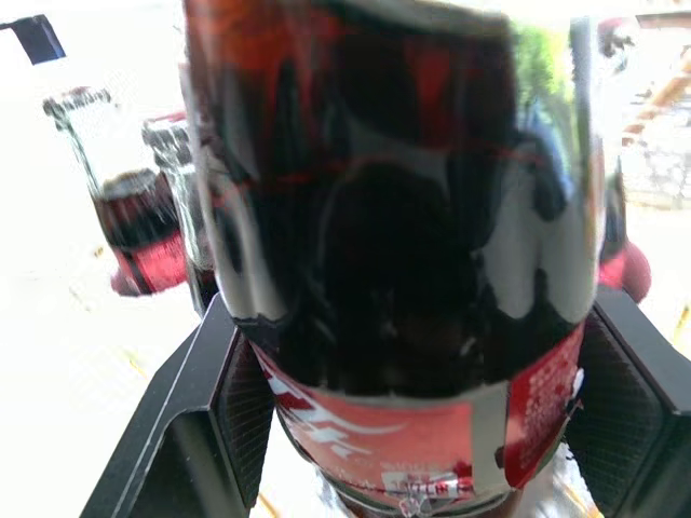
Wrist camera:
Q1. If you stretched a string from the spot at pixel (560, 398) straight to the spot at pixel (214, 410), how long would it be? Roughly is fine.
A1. 5 centimetres

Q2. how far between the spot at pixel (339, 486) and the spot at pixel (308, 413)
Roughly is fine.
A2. 2 centimetres

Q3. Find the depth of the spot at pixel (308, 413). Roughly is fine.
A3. 6 centimetres

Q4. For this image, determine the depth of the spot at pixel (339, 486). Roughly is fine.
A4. 7 centimetres

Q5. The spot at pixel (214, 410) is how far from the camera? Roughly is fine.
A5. 6 centimetres

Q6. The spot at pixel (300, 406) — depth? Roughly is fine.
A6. 6 centimetres

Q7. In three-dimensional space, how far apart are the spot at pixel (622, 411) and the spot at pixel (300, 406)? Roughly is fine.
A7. 5 centimetres

